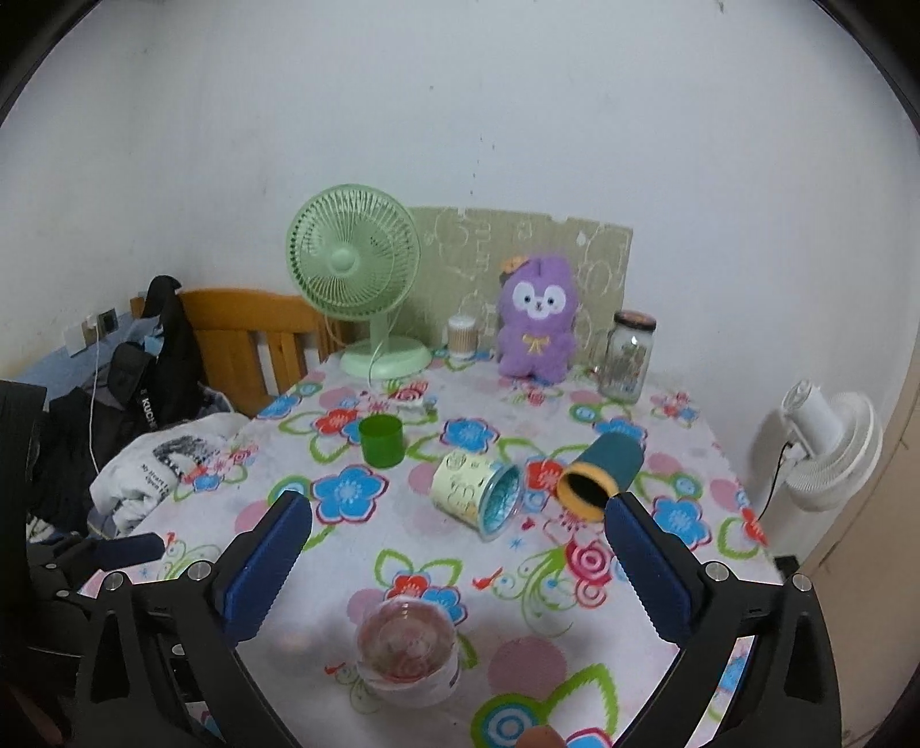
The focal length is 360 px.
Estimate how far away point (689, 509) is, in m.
0.332
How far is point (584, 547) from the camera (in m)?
0.301
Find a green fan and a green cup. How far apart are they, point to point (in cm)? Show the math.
Green fan: pixel (352, 240), depth ≈ 45.8 cm
Green cup: pixel (388, 447), depth ≈ 39.1 cm
Gap in the image plane ≈ 29.0 cm
Depth gap = 45.8 − 39.1 = 6.7 cm
Distance = √(gap in the image plane² + depth gap²) = √(29.0² + 6.7²) = 29.8 cm
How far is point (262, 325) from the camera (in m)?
0.770
